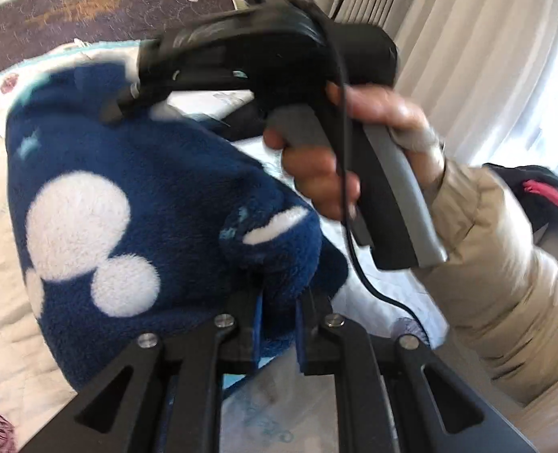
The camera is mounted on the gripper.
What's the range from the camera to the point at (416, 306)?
10.7 in

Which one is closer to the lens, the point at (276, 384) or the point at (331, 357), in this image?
the point at (331, 357)

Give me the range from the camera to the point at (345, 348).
2.7 in

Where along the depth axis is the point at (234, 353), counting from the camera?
2.8 in

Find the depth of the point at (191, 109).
17.4 in

